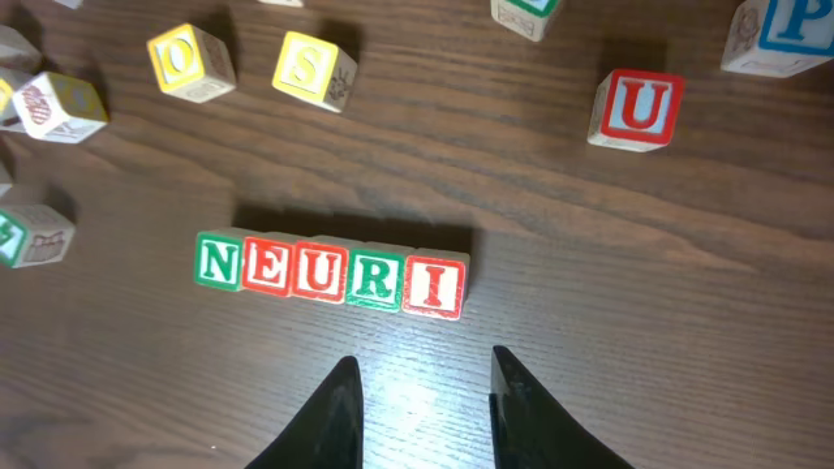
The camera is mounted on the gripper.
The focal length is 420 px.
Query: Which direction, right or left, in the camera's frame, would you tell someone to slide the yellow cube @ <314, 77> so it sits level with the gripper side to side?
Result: right
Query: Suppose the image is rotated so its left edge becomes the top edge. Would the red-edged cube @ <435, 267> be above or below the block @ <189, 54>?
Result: below
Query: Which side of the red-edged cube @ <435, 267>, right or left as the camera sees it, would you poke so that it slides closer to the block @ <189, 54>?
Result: right
